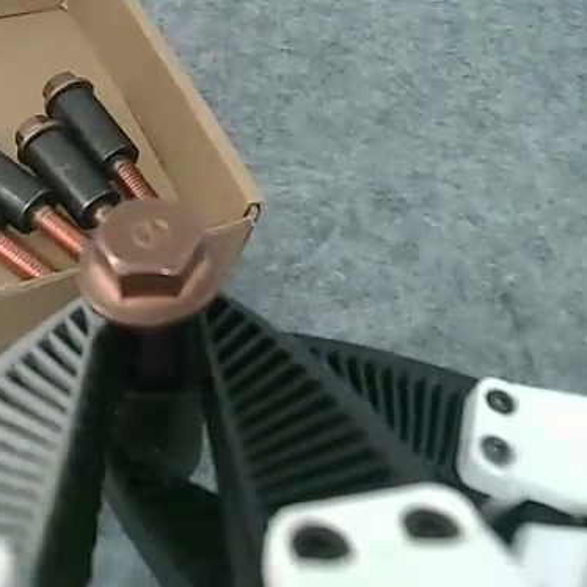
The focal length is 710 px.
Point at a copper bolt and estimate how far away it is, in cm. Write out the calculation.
Location: (149, 275)
Opposite edges: (97, 311), (196, 224)
Span in pixels = sqrt((196 - 97)**2 + (311 - 224)**2) = 132 px
True span ~ 2.1 cm
Depth = focal length * true span / span in pixels = 710 * 2.1 / 132 = 11.3 cm
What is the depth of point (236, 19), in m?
0.374
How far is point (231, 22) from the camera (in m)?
0.372
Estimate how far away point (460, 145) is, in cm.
34.3
